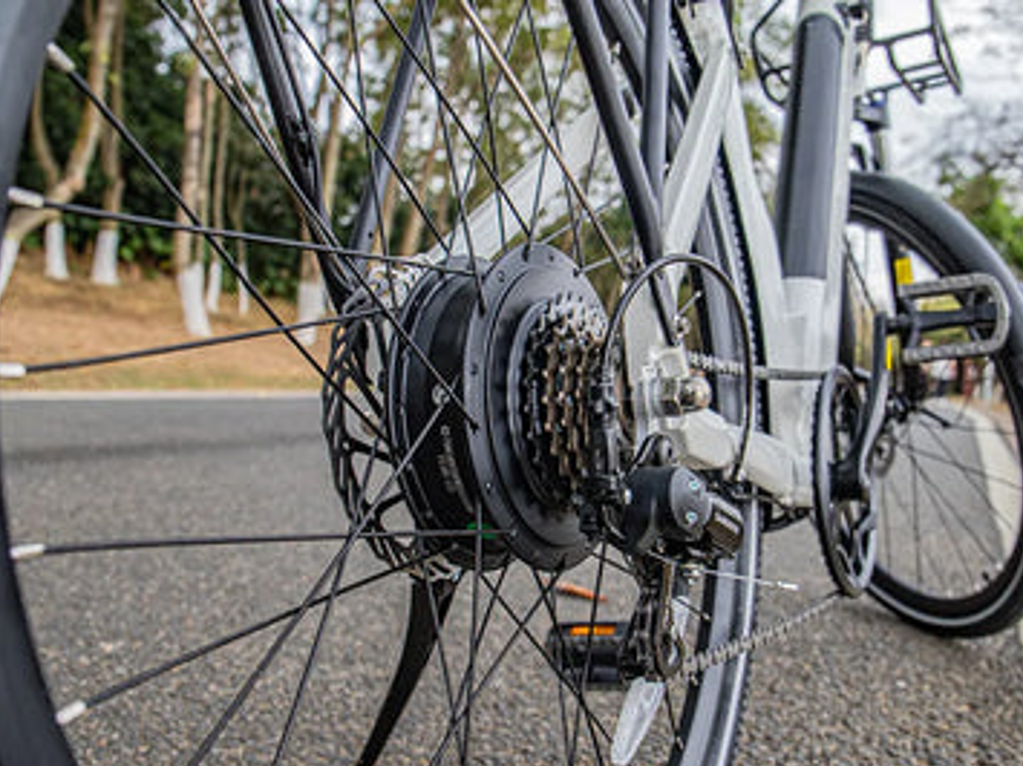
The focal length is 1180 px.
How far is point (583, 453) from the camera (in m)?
0.735
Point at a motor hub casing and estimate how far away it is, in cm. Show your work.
Position in the image: (482, 410)
Edge pixels: (476, 266), (488, 568)
Size in pixels = sqrt((488 - 476)**2 + (568 - 266)**2) = 302 px
True size ~ 17.9 cm
Distance = focal length * true size / size in pixels = 1180 * 17.9 / 302 = 69.9 cm
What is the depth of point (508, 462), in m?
0.704
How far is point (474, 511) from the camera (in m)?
0.695
